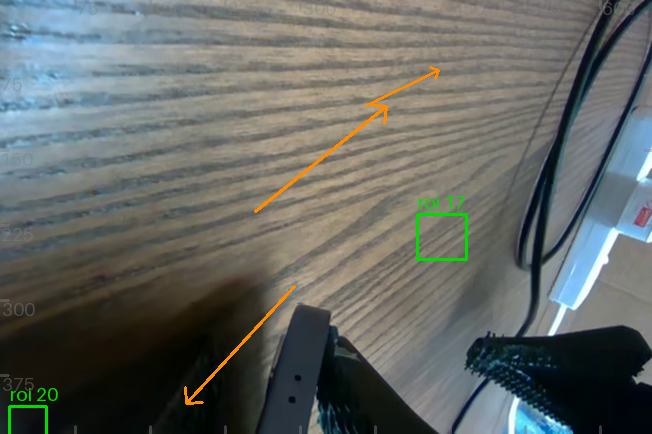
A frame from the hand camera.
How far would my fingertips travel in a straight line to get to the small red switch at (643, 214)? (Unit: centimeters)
41.3 centimetres
